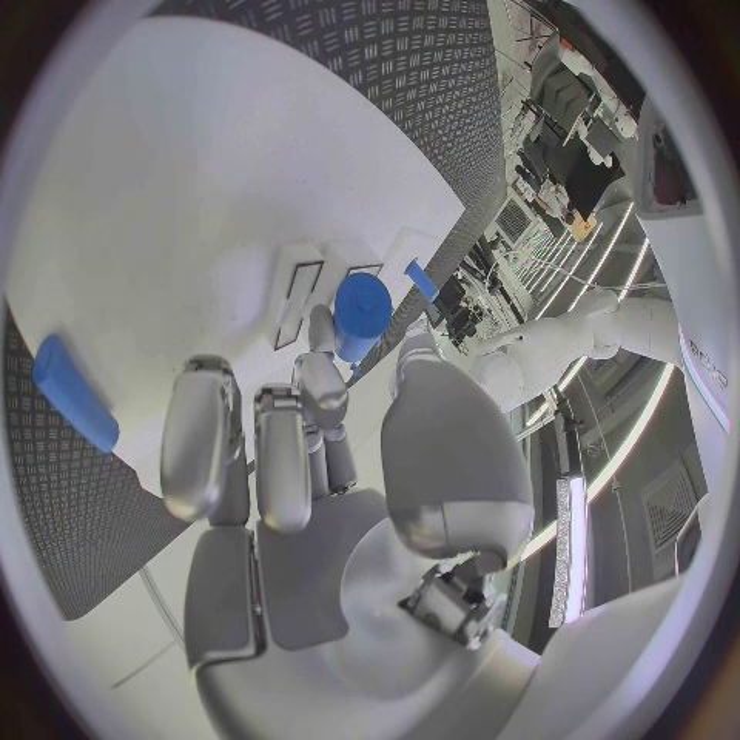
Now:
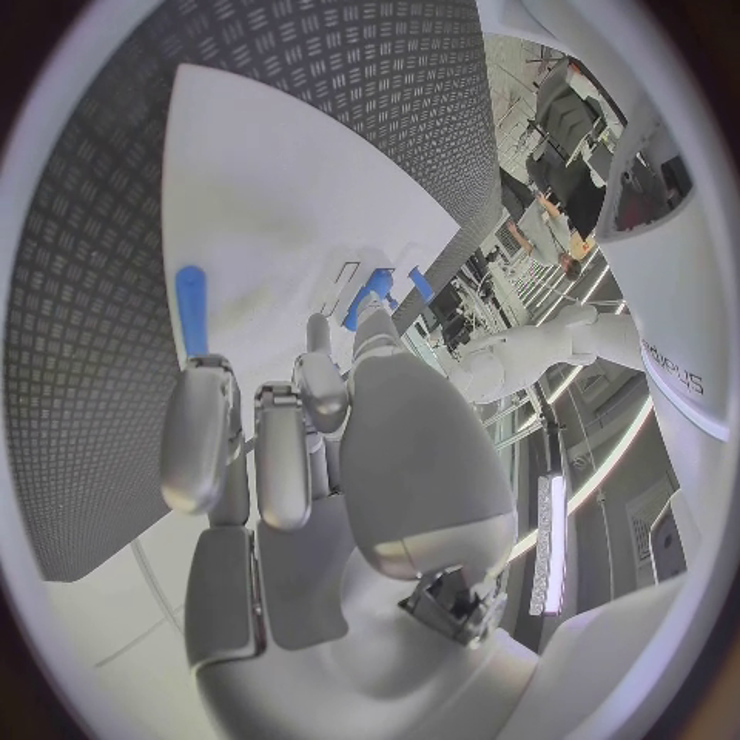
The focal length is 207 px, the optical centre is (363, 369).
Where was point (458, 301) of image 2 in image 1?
[462, 293]
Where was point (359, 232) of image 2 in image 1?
[340, 219]
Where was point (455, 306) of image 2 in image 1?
[459, 298]
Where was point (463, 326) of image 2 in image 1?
[468, 318]
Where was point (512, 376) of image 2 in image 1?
[532, 379]
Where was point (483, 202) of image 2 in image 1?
[490, 182]
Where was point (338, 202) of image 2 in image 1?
[299, 177]
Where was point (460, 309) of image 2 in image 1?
[463, 301]
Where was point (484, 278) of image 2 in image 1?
[492, 268]
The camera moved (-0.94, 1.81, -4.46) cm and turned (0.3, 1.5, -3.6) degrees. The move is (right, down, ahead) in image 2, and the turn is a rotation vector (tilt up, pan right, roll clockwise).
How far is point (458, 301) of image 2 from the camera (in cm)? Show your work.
Match in image 1: (462, 293)
Lens distortion: too large to triangulate
Depth by eye ≈ 166.4 cm
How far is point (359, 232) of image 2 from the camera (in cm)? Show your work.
Match in image 1: (340, 219)
Lens distortion: too large to triangulate
Depth by eye ≈ 15.3 cm
